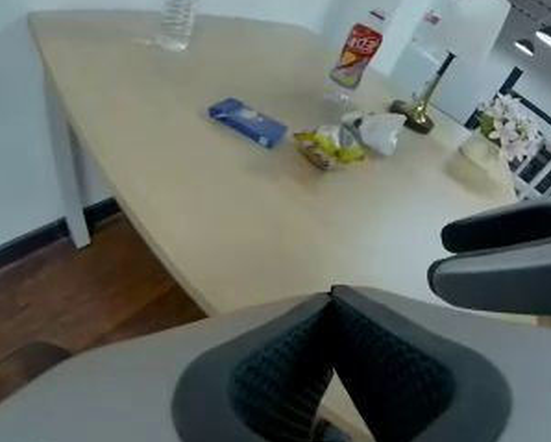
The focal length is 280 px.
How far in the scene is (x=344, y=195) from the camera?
34.9 centimetres

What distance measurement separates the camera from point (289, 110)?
1.475ft

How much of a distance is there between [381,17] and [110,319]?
1.06m

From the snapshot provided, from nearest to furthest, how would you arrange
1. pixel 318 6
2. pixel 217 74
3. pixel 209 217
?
pixel 209 217, pixel 217 74, pixel 318 6

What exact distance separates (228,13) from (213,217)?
78.2 cm

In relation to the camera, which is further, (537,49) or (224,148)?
(537,49)

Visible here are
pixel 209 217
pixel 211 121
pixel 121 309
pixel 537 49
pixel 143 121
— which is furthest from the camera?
pixel 537 49

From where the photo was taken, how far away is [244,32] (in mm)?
667

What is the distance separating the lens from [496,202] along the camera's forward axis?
49.4cm

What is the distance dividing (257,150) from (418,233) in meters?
0.24

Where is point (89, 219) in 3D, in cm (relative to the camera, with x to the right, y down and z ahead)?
(-65.5, 1.9, 93.7)

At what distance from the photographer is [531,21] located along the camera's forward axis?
2.79 meters

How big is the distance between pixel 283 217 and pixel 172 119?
189 mm

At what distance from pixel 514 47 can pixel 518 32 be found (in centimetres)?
29.9

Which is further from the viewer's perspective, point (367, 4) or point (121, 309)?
point (367, 4)

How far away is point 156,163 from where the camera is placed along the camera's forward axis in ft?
0.92

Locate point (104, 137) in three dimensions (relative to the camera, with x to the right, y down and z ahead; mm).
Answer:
(-187, -80, 276)

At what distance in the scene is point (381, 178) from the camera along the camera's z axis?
16.00 inches

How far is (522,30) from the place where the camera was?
117.73 inches

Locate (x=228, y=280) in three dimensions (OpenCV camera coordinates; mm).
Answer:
(-38, 48, 233)

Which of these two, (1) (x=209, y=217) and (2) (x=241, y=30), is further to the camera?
(2) (x=241, y=30)

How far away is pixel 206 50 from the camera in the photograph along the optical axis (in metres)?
0.50

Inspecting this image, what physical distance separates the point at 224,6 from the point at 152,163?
70.5 centimetres
